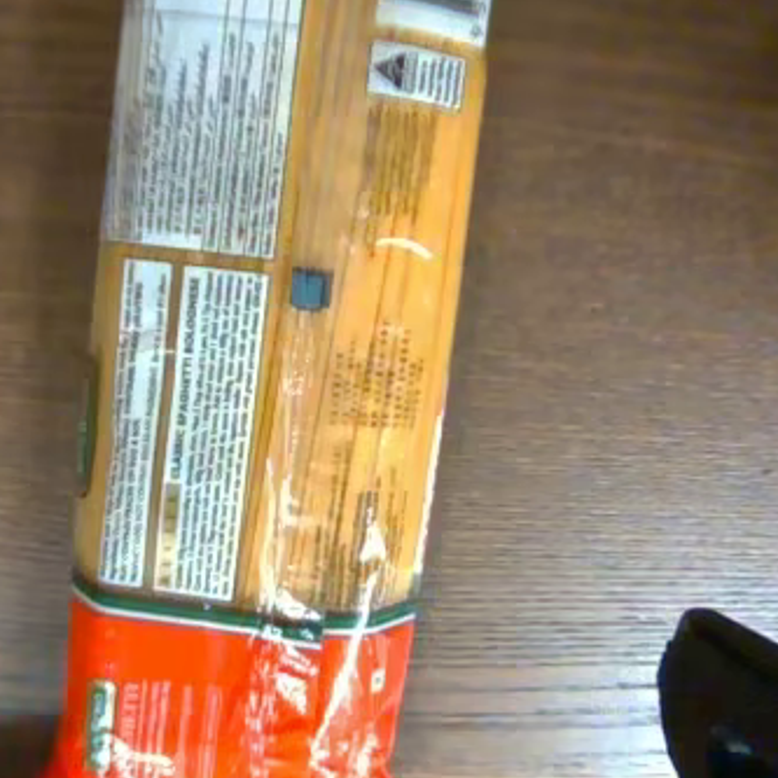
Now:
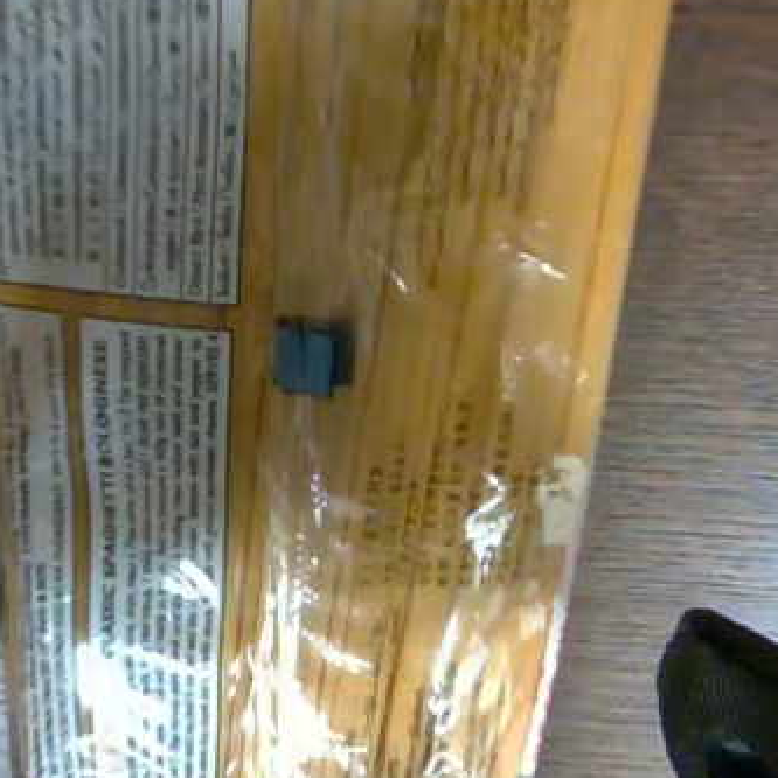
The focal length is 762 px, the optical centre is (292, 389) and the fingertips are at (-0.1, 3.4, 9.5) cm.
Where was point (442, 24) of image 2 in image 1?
[378, 132]
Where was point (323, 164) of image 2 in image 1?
[322, 191]
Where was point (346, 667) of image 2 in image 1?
[320, 475]
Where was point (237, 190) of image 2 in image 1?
[277, 200]
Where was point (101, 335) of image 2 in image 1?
[196, 274]
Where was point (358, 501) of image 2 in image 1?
[330, 372]
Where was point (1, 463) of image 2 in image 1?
[116, 357]
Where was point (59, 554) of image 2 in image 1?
[149, 412]
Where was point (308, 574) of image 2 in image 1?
[302, 414]
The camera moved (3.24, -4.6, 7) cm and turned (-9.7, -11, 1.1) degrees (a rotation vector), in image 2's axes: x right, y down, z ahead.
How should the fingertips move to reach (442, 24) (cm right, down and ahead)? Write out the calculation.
Match in image 1: (378, 132)
Lens distortion: small
Without the rotation = (378, 132) rotated by (9.7, 11, -1.1) degrees = (538, -41)
Shift in x = 538 - 442 = 96 px
Pixels from centre = 538 - 292 = 246 px
Depth = (focal length * move right - pixels from centre * move ahead) / shift = (762 * 3.24 - 246 * 7) / 96 = (2468.88 - 1722) / 96 = 746.88 / 96 = 7.8 cm
Right of the camera = (x - centre x) * depth / focal length = (442 - 292) * 7.8 / 762 = 1.5 cm
Down from the camera = (y - centre y) * depth / focal length = (24 - 389) * 7.8 / 762 = -3.7 cm
From the fingertips = (right, down, depth) - fingertips = (1.5, -3.7, 7.8) - (-0.1, 3.4, 9.5) = (1.6, -7.1, -1.7) cm
Would closing now pinch that exact spot? no
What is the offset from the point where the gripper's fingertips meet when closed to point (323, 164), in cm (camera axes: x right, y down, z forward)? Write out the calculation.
Match in image 1: (322, 191)
Lens distortion: small
Without the rotation = (322, 191) rotated by (9.7, 11, -1.1) degrees = (473, 35)
Shift in x = 473 - 323 = 150 px
Pixels from centre = 473 - 292 = 181 px
Depth = (focal length * move right - pixels from centre * move ahead) / shift = (762 * 3.24 - 181 * 7) / 150 = (2468.88 - 1267) / 150 = 1201.88 / 150 = 8.0 cm
Right of the camera = (x - centre x) * depth / focal length = (323 - 292) * 8.0 / 762 = 0.3 cm
Down from the camera = (y - centre y) * depth / focal length = (164 - 389) * 8.0 / 762 = -2.4 cm
From the fingertips = (right, down, depth) - fingertips = (0.3, -2.4, 8.0) - (-0.1, 3.4, 9.5) = (0.4, -5.8, -1.5) cm
Would closing now pinch that exact spot? no
